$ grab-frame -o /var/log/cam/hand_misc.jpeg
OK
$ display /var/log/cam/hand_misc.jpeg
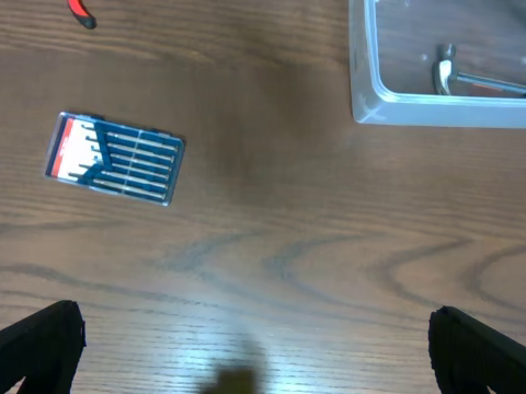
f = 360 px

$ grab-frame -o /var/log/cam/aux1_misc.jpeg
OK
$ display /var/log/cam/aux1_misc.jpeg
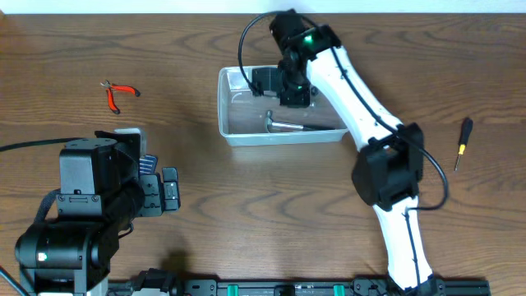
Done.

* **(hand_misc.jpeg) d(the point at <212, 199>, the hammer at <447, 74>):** 29.1 centimetres
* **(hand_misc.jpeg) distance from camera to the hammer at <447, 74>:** 39.3 centimetres
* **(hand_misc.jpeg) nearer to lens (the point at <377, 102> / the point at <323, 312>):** The point at <377, 102>
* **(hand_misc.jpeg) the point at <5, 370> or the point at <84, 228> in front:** The point at <5, 370>
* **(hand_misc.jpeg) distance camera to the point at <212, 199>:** 36.8 centimetres
